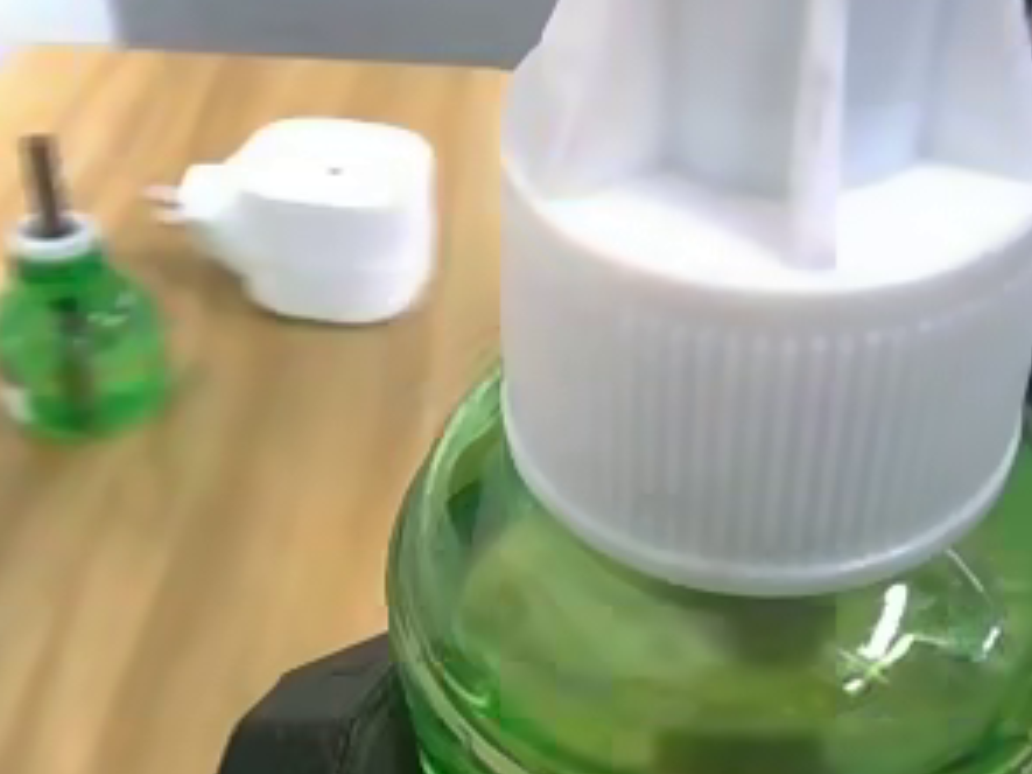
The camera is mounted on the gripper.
Question: Before the grasp: does the mosquito repellent heater fit within a 60 mm grip aperture?
Answer: No.

Question: Give me the depth of the mosquito repellent heater.
Answer: 407 mm.

